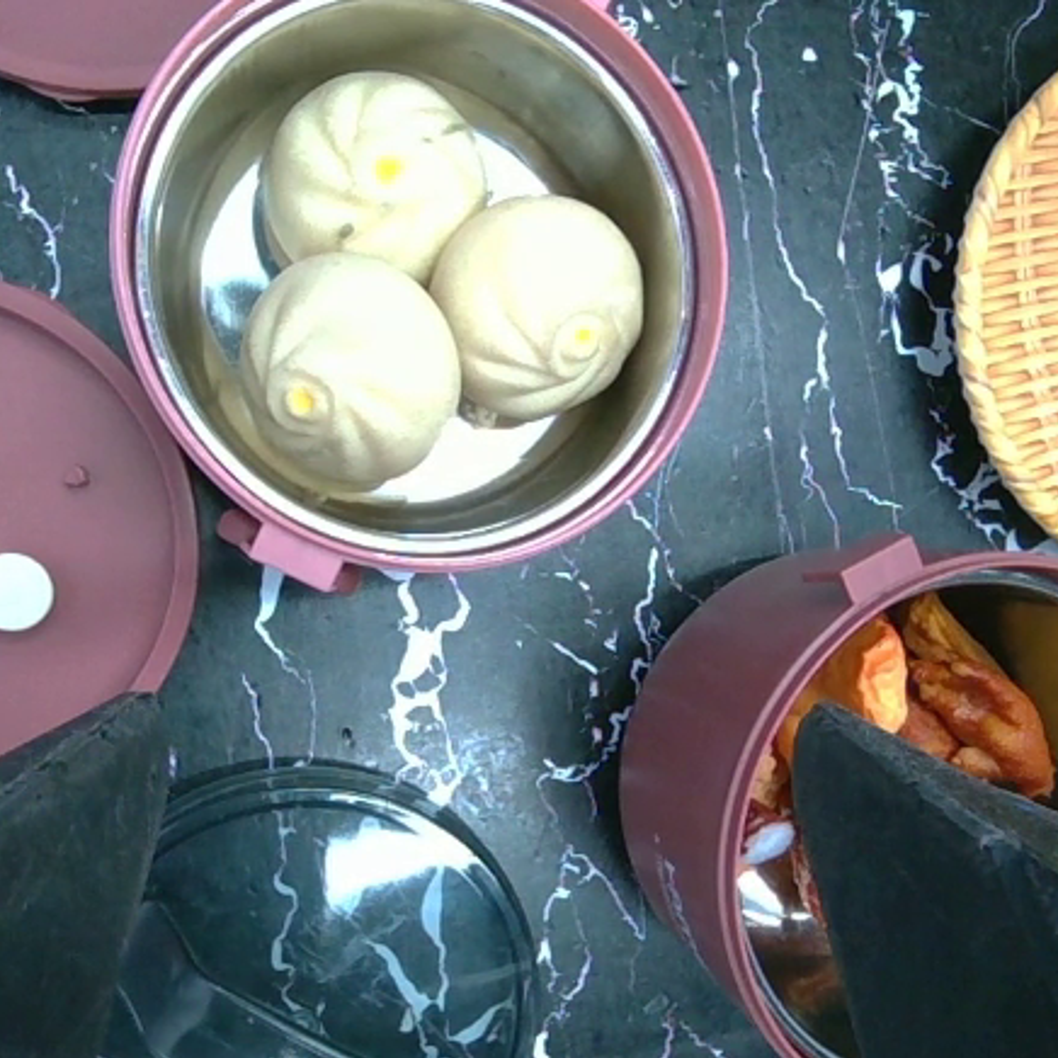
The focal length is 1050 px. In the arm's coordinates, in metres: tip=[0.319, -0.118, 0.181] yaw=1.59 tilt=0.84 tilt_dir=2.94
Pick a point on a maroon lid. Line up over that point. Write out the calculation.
Maroon lid: pixel (78, 49)
Spot straight below the gripper: (353, 618)
Error right in the image ≈ -0.072 m
Error up in the image ≈ 0.153 m
Image right, in the arm's axes = (cos(yaw), sin(yaw)) = (cos(1.59), sin(1.59)) = (-0.019, 1.000)
Image up, in the arm's axes = (-sin(yaw), cos(yaw)) = (-1.000, -0.019)
Move = error right × image right + error up × image up = -0.072 × (-0.019, 1.000) + 0.153 × (-1.000, -0.019) = (-0.152, -0.075) m
Target = tip + move = (0.319, -0.118) + (-0.152, -0.075) = (0.167, -0.193) m
Length of the move = √((-0.152)² + (-0.075)²) = 0.169 m
Lined up to begin with (within 0.02 m)? 0.169 ≥ 0.02, so no
